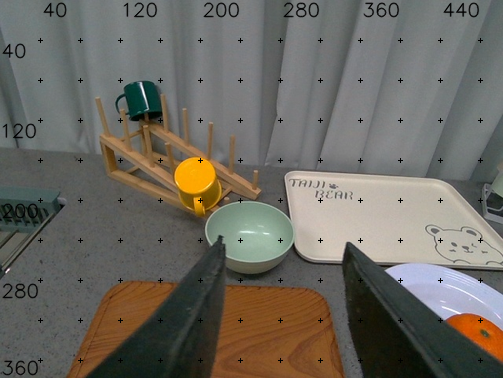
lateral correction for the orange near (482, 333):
Right
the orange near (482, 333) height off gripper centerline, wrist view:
Down by 24.1 centimeters
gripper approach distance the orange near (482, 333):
14.3 centimeters
